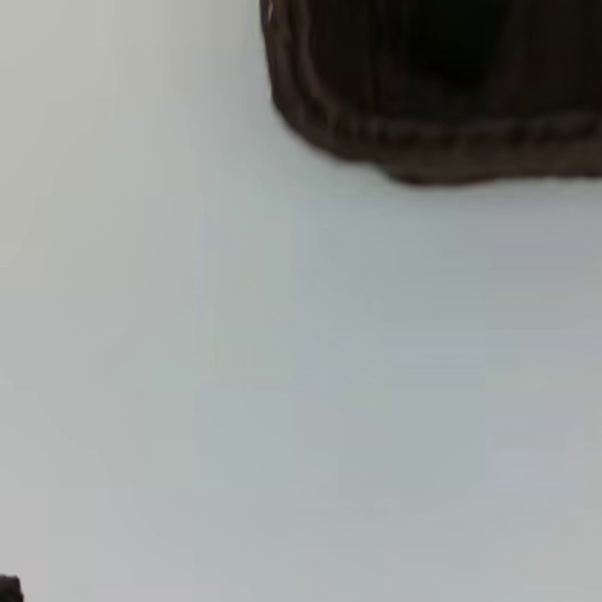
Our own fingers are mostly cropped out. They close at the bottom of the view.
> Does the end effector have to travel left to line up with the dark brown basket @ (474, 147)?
no
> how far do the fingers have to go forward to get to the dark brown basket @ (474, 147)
around 18.6 centimetres
